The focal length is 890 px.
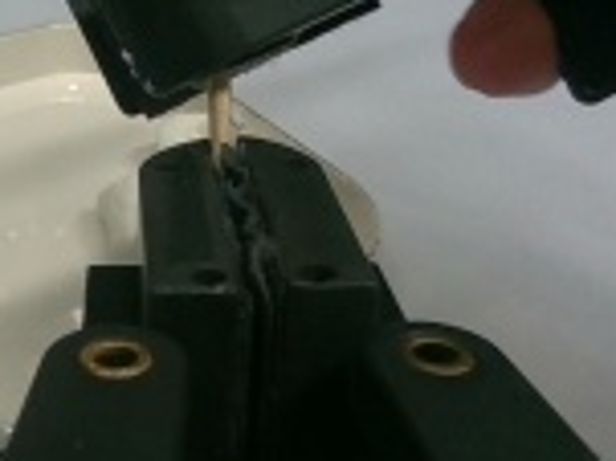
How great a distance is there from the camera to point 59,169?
27.8 centimetres

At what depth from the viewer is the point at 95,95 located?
314mm

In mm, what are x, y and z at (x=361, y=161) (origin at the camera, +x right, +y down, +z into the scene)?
(17, -25, 329)

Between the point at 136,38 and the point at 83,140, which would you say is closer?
the point at 136,38

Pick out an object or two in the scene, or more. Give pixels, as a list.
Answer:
- thin wooden skewer [218, 120]

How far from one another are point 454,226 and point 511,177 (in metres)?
0.047

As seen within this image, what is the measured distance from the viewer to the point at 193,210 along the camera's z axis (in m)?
0.094

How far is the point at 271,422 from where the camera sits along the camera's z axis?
0.084m

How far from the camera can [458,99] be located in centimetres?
38.4

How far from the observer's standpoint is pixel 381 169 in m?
0.329

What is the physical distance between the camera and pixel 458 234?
0.310m

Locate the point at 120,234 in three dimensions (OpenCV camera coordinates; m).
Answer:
(-0.056, 0.001, 0.260)

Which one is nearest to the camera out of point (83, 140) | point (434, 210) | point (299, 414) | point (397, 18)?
point (299, 414)

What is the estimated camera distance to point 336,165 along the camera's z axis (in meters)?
0.323

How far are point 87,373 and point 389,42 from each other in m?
0.359

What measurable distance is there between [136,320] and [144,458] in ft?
0.083

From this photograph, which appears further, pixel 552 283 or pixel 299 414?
pixel 552 283

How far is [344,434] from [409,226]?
224mm
